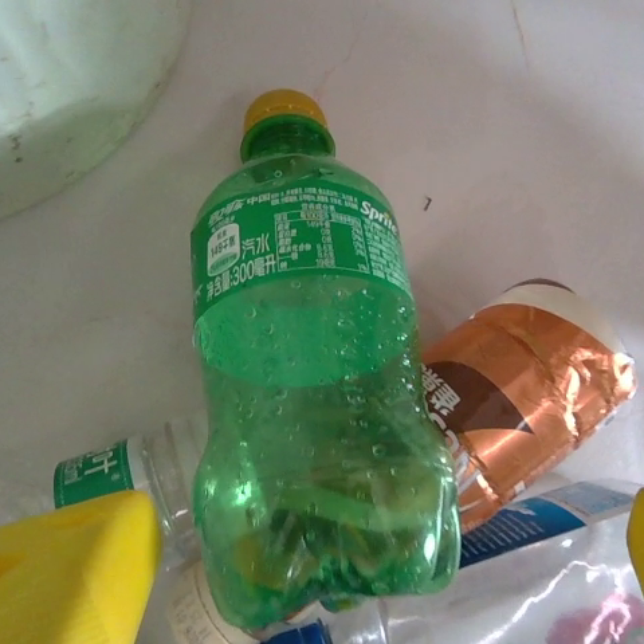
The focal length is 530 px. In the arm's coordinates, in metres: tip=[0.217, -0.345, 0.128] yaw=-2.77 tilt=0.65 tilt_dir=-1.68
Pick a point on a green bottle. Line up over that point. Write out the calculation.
Green bottle: pixel (310, 389)
Going straight down, the gripper lands at: (373, 504)
Offset right in the image ≈ -0.009 m
Offset up in the image ≈ 0.023 m
Image right, in the arm's axes = (cos(yaw), sin(yaw)) = (cos(-2.77), sin(-2.77)) = (-0.932, -0.363)
Image up, in the arm's axes = (-sin(yaw), cos(yaw)) = (0.363, -0.932)
Move = offset right × image right + offset up × image up = -0.009 × (-0.932, -0.363) + 0.023 × (0.363, -0.932) = (0.017, -0.018) m
Target = tip + move = (0.217, -0.345) + (0.017, -0.018) = (0.234, -0.363) m
Length of the move = √(0.017² + (-0.018)²) = 0.025 m
Already lined up (within 0.02 m)? 0.025 ≥ 0.02, so no
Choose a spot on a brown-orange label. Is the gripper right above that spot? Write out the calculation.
Brown-orange label: pixel (525, 395)
Going straight down, the gripper lands at: (373, 504)
Offset right in the image ≈ 0.061 m
Offset up in the image ≈ 0.020 m
Image right, in the arm's axes = (cos(yaw), sin(yaw)) = (cos(-2.77), sin(-2.77)) = (-0.932, -0.363)
Image up, in the arm's axes = (-sin(yaw), cos(yaw)) = (0.363, -0.932)
Move = offset right × image right + offset up × image up = 0.061 × (-0.932, -0.363) + 0.020 × (0.363, -0.932) = (-0.050, -0.041) m
Target = tip + move = (0.217, -0.345) + (-0.050, -0.041) = (0.167, -0.386) m
Length of the move = √((-0.050)² + (-0.041)²) = 0.065 m
Lined up (within 0.02 m)? 0.065 ≥ 0.02, so no
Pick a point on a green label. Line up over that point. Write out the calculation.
Green label: pixel (117, 470)
Going straight down, the gripper lands at: (373, 504)
Offset right in the image ≈ -0.054 m
Offset up in the image ≈ 0.002 m
Image right, in the arm's axes = (cos(yaw), sin(yaw)) = (cos(-2.77), sin(-2.77)) = (-0.932, -0.363)
Image up, in the arm's axes = (-sin(yaw), cos(yaw)) = (0.363, -0.932)
Move = offset right × image right + offset up × image up = -0.054 × (-0.932, -0.363) + 0.002 × (0.363, -0.932) = (0.051, 0.018) m
Target = tip + move = (0.217, -0.345) + (0.051, 0.018) = (0.268, -0.327) m
Length of the move = √(0.051² + 0.018²) = 0.054 m
Already lined up (within 0.02 m)? 0.054 ≥ 0.02, so no
